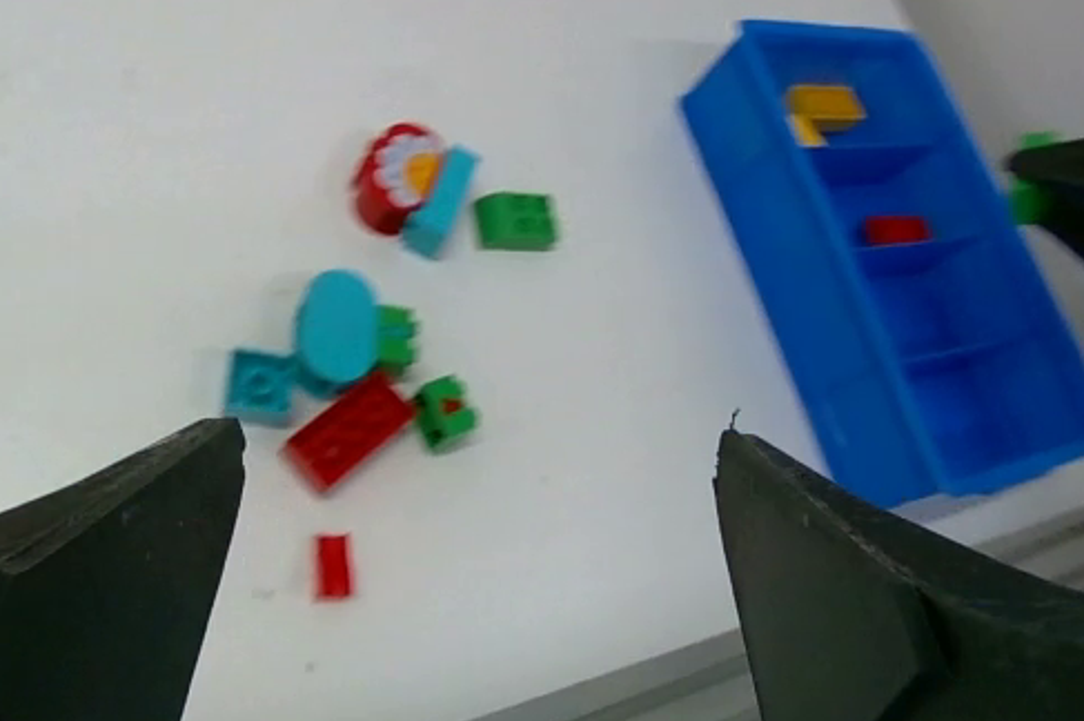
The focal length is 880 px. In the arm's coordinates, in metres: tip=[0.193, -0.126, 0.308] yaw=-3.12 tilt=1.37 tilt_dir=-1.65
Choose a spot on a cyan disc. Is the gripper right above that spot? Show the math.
Cyan disc: pixel (334, 326)
Going straight down, the gripper lands at: (220, 654)
Offset right in the image ≈ 0.028 m
Offset up in the image ≈ 0.157 m
Image right, in the arm's axes = (cos(yaw), sin(yaw)) = (cos(-3.12), sin(-3.12)) = (-1.000, -0.022)
Image up, in the arm's axes = (-sin(yaw), cos(yaw)) = (0.022, -1.000)
Move = offset right × image right + offset up × image up = 0.028 × (-1.000, -0.022) + 0.157 × (0.022, -1.000) = (-0.025, -0.158) m
New position = tip + move = (0.193, -0.126) + (-0.025, -0.158) = (0.168, -0.284) m
Length of the move = √((-0.025)² + (-0.158)²) = 0.160 m
Lined up (within 0.02 m)? 0.160 ≥ 0.02, so no
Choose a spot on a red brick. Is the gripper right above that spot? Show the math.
Red brick: pixel (350, 428)
Going straight down, the gripper lands at: (220, 654)
Offset right in the image ≈ 0.044 m
Offset up in the image ≈ 0.110 m
Image right, in the arm's axes = (cos(yaw), sin(yaw)) = (cos(-3.12), sin(-3.12)) = (-1.000, -0.022)
Image up, in the arm's axes = (-sin(yaw), cos(yaw)) = (0.022, -1.000)
Move = offset right × image right + offset up × image up = 0.044 × (-1.000, -0.022) + 0.110 × (0.022, -1.000) = (-0.042, -0.111) m
New position = tip + move = (0.193, -0.126) + (-0.042, -0.111) = (0.151, -0.237) m
Length of the move = √((-0.042)² + (-0.111)²) = 0.119 m
Lined up (within 0.02 m)? 0.119 ≥ 0.02, so no
